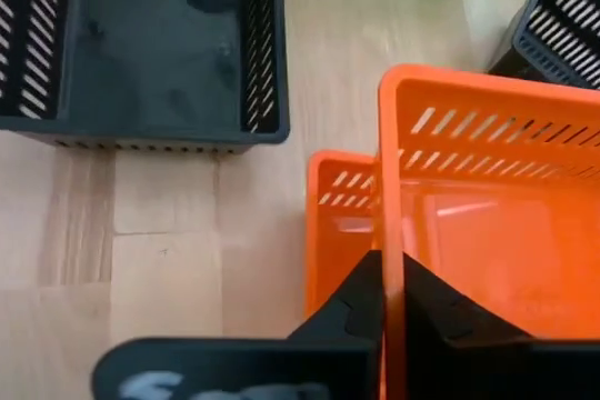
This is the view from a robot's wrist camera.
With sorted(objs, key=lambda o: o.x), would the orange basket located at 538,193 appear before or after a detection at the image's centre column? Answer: after
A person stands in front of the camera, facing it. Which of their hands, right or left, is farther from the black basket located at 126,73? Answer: left
